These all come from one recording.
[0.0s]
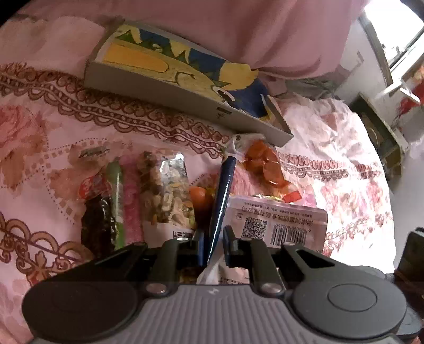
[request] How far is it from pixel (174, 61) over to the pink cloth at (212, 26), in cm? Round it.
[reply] 17 centimetres
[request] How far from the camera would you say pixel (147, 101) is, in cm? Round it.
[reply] 22 centimetres
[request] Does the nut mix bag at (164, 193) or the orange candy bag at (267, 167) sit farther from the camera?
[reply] The orange candy bag
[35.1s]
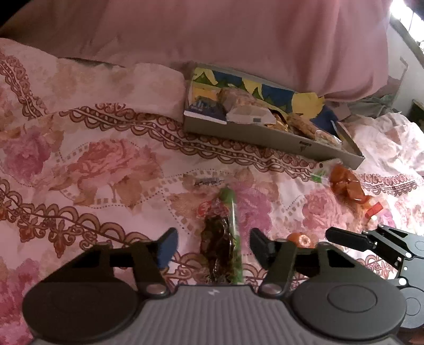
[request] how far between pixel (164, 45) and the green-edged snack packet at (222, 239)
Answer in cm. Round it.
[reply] 52 centimetres
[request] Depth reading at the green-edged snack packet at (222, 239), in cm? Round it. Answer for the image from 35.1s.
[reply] 16 centimetres
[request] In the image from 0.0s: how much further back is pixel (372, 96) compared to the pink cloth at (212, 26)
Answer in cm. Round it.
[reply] 47 centimetres
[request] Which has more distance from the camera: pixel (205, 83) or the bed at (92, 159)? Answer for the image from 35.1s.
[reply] Pixel (205, 83)
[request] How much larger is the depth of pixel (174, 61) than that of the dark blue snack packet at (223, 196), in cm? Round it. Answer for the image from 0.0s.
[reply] 17 centimetres
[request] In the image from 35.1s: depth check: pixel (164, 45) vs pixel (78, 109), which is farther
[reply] Pixel (164, 45)
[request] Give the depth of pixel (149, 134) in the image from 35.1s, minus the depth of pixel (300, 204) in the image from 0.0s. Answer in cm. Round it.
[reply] -7 centimetres
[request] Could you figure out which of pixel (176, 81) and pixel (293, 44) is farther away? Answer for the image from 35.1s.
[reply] Pixel (293, 44)
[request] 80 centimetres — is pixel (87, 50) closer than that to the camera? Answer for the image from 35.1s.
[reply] Yep
